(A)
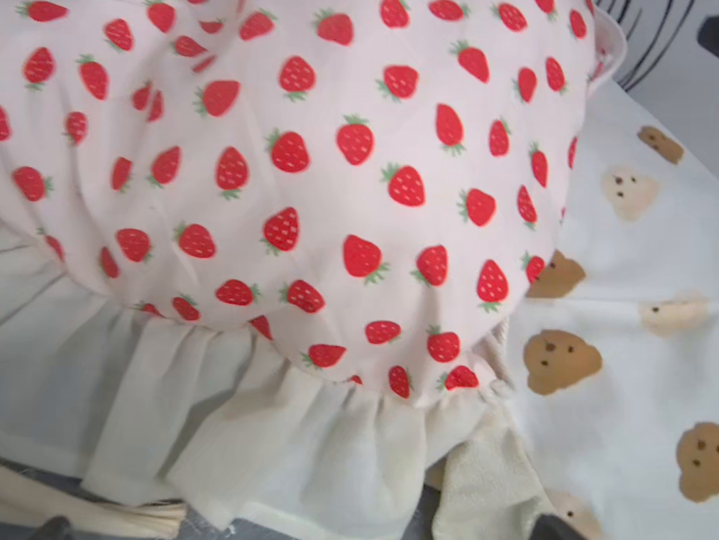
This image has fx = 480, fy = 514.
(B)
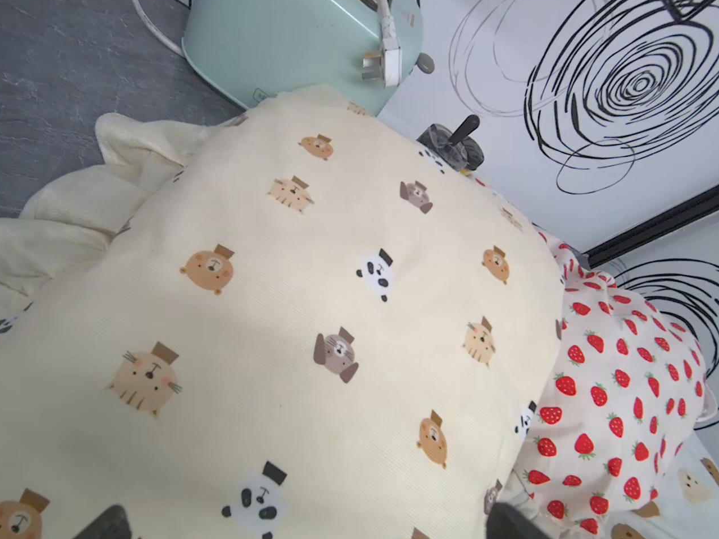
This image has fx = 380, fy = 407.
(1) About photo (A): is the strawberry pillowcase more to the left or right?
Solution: Left
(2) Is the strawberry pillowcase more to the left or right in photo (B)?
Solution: Right
